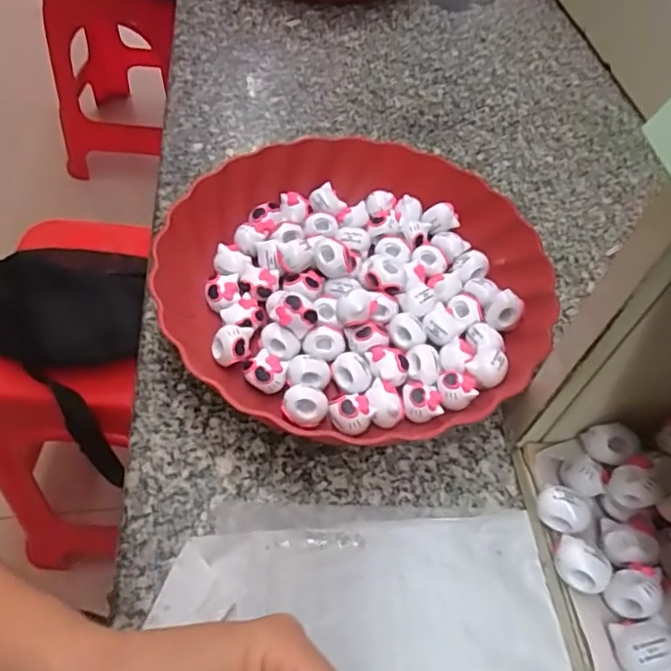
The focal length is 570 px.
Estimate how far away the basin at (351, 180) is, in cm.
37.8
